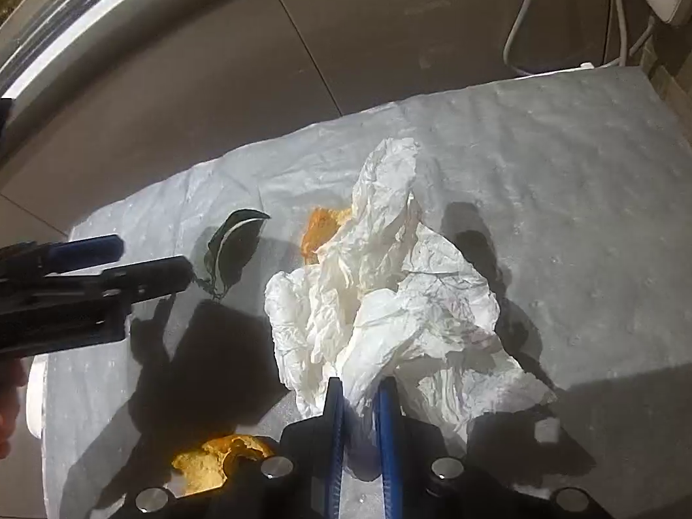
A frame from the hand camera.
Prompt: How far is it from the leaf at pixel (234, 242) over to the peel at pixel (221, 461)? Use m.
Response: They're about 0.147m apart.

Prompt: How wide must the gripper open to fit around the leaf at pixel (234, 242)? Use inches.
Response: It measures about 1.2in.

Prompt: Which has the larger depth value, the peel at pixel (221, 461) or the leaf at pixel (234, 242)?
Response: The leaf is the more distant one.

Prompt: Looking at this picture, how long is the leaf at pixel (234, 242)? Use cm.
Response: About 6.5cm.

